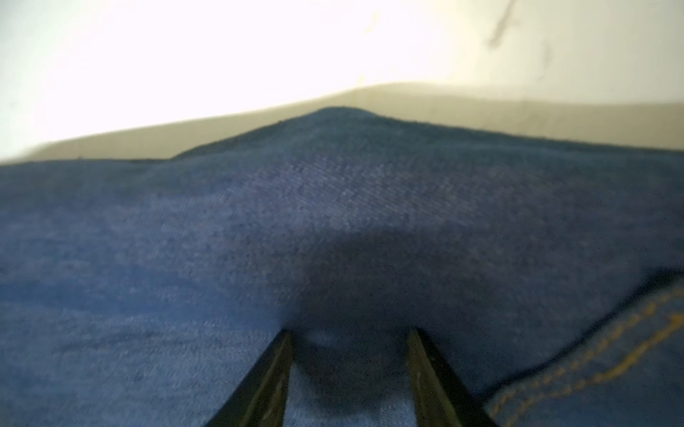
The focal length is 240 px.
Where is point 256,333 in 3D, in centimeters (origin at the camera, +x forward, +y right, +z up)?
(9.3, -3.6, -4.6)

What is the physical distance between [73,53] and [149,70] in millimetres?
32

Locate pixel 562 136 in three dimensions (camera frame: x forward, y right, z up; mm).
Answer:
(87, 78, 24)

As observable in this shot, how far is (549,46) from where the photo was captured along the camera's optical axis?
0.085 metres

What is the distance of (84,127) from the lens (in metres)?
0.099

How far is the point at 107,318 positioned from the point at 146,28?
0.356ft

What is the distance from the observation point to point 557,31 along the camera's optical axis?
8.4cm

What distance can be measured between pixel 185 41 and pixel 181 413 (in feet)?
0.454

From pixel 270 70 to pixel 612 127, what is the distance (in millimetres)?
127

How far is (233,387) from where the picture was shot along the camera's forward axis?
95 millimetres

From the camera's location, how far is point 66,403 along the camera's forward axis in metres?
0.098

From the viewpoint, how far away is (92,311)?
9.4 cm

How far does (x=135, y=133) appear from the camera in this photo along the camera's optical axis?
0.098 meters

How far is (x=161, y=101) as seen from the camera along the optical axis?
96mm

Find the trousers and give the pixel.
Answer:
(333, 191)
